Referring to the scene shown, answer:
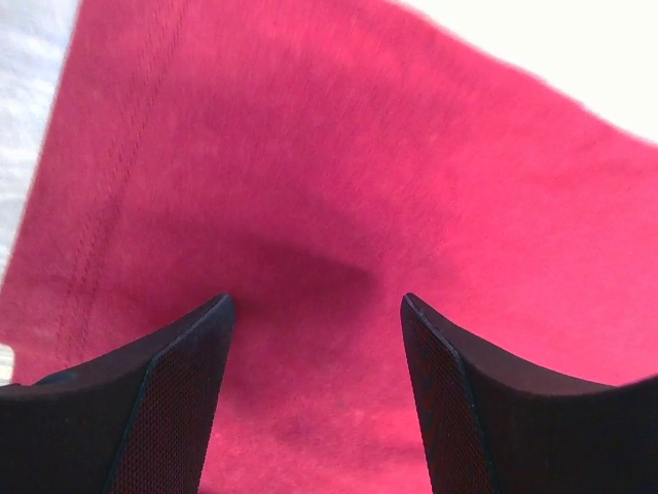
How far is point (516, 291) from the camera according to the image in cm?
17.9

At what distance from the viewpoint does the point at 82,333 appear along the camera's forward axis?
14.5cm

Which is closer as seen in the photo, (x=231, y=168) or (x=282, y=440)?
(x=231, y=168)

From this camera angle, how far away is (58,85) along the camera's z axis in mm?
124

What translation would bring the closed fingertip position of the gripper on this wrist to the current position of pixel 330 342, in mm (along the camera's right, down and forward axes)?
(6, 18, 17)

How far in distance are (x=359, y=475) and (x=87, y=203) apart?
0.164 m

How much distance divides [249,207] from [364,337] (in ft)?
0.235

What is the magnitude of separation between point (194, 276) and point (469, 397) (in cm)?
10.6

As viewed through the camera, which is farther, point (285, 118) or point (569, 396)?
point (285, 118)

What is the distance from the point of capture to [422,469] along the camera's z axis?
0.196 meters

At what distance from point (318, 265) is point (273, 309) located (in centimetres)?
2.5

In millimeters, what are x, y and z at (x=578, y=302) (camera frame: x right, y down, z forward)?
(116, 24, 188)

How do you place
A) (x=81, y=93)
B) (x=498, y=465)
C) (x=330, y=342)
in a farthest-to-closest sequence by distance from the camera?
1. (x=330, y=342)
2. (x=81, y=93)
3. (x=498, y=465)

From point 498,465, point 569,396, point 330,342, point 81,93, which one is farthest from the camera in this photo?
point 330,342

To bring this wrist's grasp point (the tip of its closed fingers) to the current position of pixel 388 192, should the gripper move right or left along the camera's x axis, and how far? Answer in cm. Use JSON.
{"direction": "right", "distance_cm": 2.8}

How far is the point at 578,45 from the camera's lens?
15.4cm

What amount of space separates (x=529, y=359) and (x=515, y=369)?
13.1 cm

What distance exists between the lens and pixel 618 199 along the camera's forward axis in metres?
0.177

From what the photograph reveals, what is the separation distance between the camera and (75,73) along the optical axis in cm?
12.4

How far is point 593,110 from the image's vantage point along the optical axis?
6.42 inches

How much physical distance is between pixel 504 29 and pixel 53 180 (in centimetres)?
16.6

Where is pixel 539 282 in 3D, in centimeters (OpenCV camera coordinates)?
(9.4, 1.4, 18.1)

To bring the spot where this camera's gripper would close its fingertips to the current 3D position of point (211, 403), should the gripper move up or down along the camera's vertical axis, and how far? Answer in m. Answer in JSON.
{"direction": "down", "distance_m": 0.028}

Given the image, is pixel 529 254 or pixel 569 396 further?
pixel 529 254

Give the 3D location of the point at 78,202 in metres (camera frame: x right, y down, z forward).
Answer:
(-0.085, -0.017, 0.133)

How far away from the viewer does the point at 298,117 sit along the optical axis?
0.141 meters

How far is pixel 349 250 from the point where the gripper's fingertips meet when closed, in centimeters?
2.5
